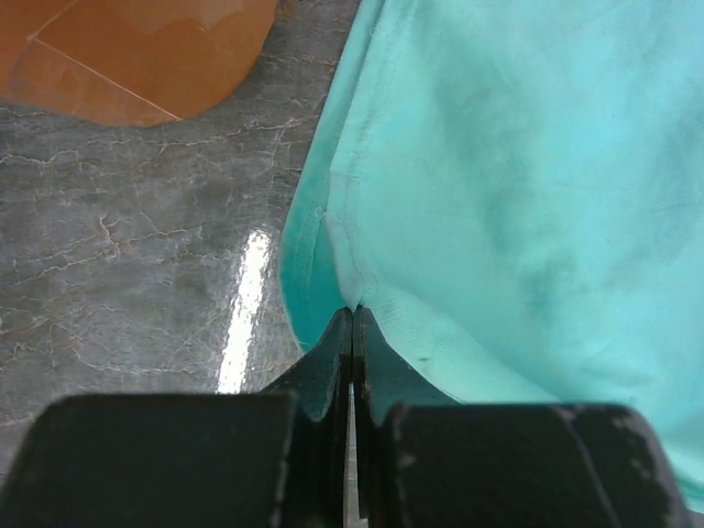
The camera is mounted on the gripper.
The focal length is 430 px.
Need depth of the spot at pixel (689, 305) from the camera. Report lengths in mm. It's about 213 millimetres away.
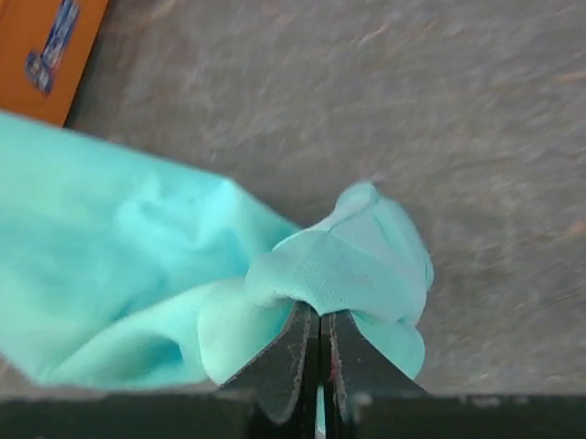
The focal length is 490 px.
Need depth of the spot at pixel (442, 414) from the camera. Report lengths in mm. It's about 32 millimetres away.
